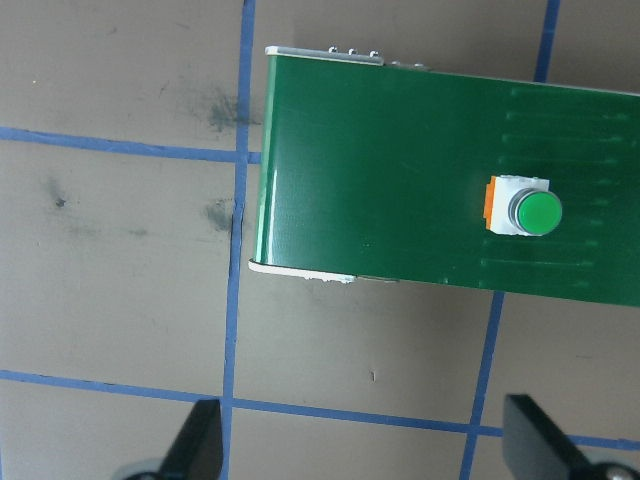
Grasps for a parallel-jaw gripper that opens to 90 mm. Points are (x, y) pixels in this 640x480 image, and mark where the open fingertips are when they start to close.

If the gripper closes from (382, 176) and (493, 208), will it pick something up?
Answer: No

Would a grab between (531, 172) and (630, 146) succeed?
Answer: No

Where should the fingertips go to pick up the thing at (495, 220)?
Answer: [[466, 215], [563, 195]]

